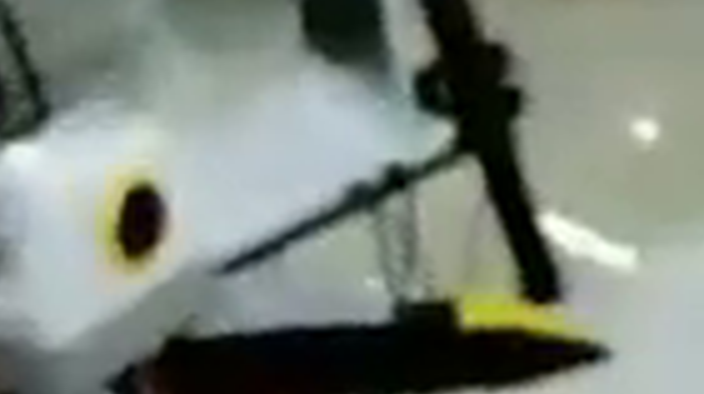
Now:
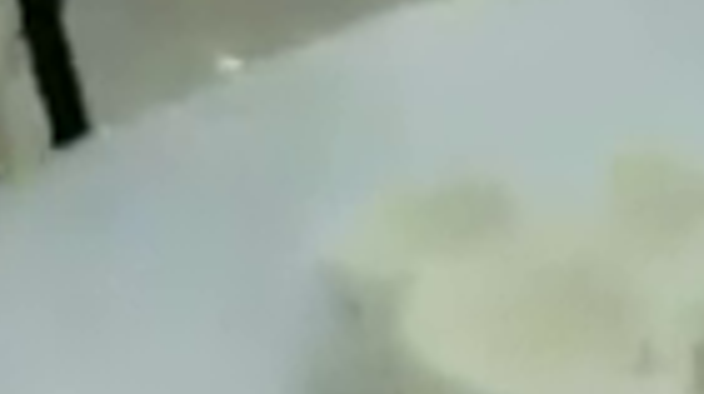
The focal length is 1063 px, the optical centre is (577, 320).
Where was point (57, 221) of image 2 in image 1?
out of view
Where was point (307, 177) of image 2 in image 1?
out of view
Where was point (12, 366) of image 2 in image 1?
out of view
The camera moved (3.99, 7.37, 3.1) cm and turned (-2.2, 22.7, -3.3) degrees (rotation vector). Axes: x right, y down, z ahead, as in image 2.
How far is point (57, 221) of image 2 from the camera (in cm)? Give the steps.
Same point in image 1: out of view, so can't triangulate
Depth by eye ≈ 54.8 cm
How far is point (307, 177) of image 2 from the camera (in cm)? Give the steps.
Same point in image 1: out of view, so can't triangulate
Depth by eye ≈ 57.8 cm
